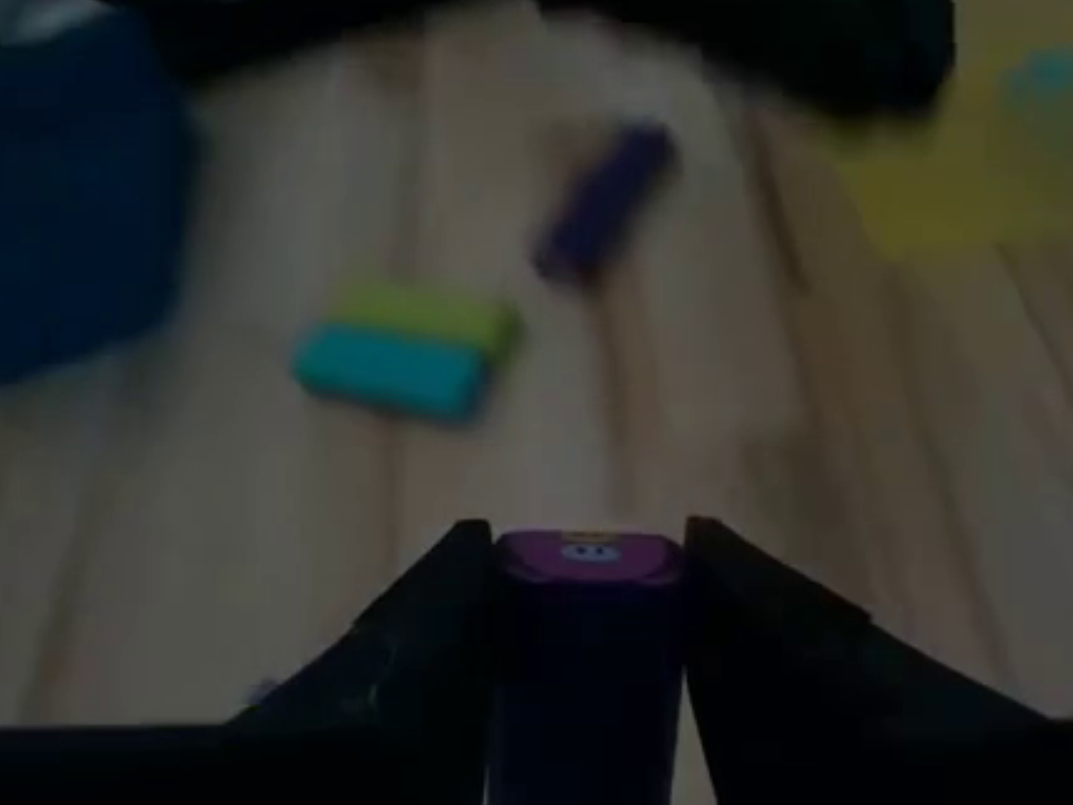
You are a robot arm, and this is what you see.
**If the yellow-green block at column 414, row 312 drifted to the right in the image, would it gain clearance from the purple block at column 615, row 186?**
no

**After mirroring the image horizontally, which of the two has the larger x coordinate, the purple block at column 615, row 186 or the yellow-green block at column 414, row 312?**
the yellow-green block

